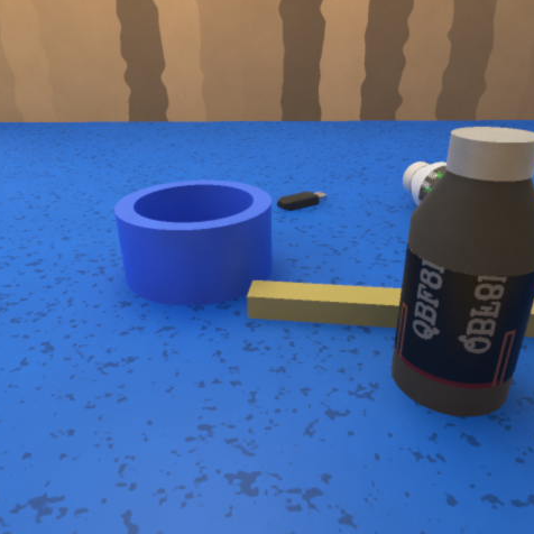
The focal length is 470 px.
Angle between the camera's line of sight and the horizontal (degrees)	26°
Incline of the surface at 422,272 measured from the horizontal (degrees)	90°
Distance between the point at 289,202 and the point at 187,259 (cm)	17.6 centimeters
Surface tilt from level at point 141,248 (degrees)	90°
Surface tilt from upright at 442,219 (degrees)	29°
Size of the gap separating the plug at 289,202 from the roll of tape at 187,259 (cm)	7.9 centimeters
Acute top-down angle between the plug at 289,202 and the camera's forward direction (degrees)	57°
